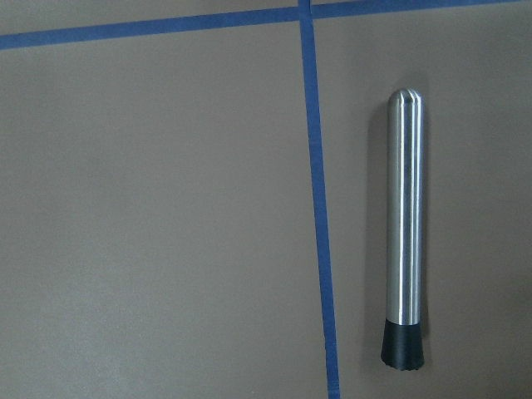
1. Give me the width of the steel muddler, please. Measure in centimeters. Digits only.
2.4
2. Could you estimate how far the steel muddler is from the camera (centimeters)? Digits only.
28.3
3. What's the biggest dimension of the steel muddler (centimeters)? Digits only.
21.0
